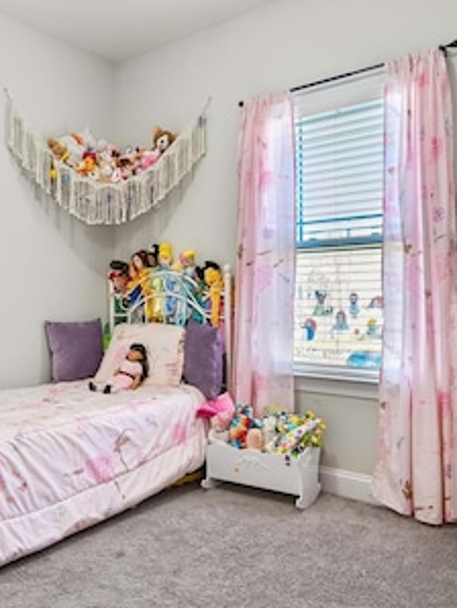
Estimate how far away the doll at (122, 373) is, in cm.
323.0
